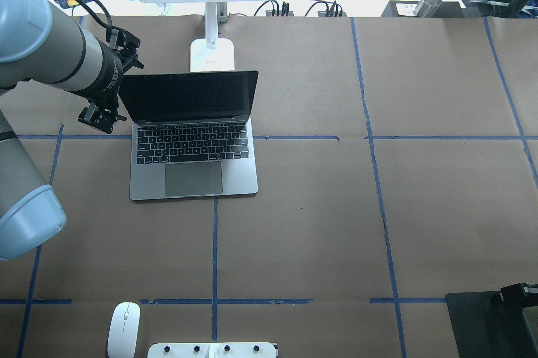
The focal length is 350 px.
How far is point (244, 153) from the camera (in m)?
0.876
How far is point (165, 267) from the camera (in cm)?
78.3
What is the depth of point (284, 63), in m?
0.980
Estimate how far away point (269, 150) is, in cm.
88.6
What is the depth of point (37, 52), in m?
0.306
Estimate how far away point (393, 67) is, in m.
0.980
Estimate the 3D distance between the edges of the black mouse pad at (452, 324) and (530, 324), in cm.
16.0
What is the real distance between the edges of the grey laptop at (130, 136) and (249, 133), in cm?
30.3
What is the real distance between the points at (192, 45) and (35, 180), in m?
0.751
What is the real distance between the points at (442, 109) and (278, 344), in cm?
74.1
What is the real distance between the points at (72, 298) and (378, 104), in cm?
89.4
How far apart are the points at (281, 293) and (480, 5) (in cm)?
118.4
